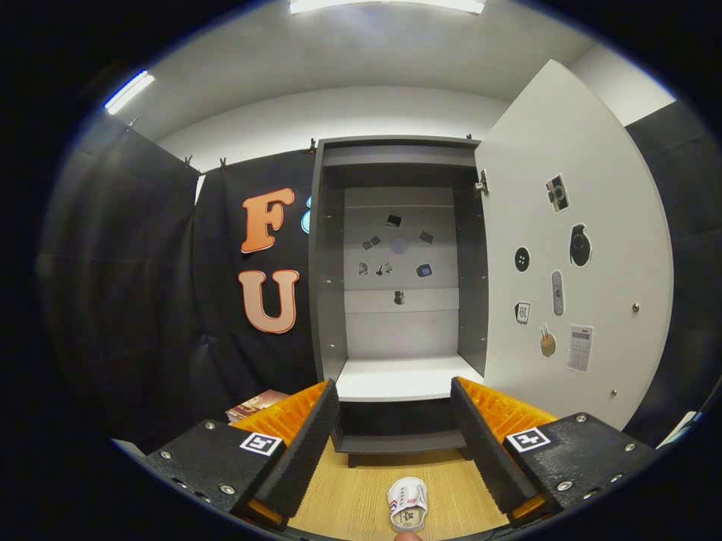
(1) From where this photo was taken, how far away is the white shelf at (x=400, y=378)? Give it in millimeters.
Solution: 501 mm
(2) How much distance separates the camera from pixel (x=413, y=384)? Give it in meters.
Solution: 0.462 m
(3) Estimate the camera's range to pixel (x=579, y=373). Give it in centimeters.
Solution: 17.4 cm
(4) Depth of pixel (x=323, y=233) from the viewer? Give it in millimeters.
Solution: 482 mm
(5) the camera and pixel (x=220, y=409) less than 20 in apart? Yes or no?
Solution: No
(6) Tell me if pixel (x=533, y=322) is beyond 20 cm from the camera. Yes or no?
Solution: Yes
